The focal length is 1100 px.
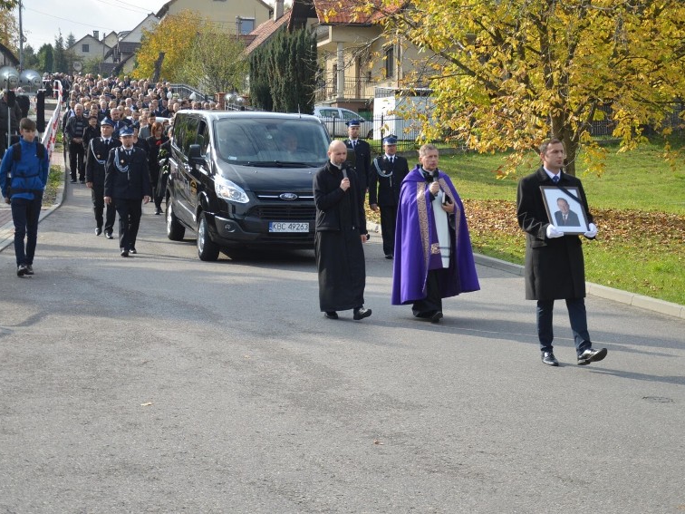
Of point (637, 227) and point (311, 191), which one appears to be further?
point (637, 227)

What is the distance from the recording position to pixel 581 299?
880cm

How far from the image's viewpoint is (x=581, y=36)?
19771mm

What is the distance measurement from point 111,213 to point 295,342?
8917mm

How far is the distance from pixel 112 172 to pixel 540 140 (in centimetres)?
815

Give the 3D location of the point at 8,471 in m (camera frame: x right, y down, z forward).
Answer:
(-1.70, 1.09, 5.61)

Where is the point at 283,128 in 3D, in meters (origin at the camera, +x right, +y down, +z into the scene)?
(-0.90, -1.94, 16.60)

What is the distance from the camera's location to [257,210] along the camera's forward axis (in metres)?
15.1

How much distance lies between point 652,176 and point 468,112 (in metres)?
12.9

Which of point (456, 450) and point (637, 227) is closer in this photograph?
point (456, 450)

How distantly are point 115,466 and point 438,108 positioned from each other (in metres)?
17.7

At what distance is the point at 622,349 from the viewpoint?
969 centimetres

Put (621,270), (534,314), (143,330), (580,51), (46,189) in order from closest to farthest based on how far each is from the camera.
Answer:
(143,330)
(534,314)
(621,270)
(580,51)
(46,189)

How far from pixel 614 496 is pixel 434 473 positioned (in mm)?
921

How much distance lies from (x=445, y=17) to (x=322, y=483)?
616 inches

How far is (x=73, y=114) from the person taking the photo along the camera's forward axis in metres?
28.1

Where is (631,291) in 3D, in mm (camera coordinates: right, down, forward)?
(3439, 409, 13037)

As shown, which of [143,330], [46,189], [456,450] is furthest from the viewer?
[46,189]

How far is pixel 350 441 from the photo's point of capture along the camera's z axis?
6344 mm

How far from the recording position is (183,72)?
250 feet

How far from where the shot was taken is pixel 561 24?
2015 cm

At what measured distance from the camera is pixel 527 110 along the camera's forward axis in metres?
19.3

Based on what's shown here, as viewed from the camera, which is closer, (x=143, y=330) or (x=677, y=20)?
(x=143, y=330)
